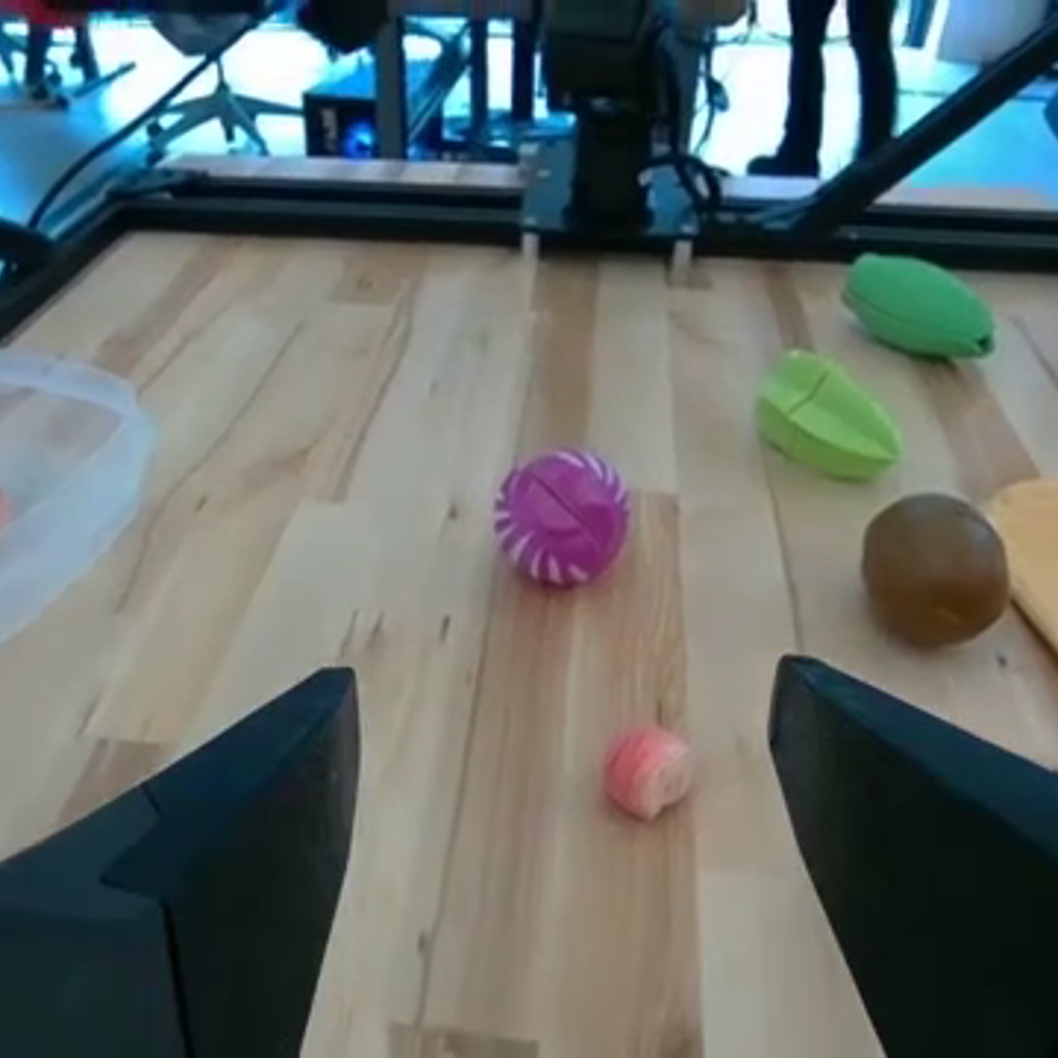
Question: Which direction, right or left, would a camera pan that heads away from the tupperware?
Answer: Right.

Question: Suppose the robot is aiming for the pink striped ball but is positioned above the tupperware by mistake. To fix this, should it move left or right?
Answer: Right.

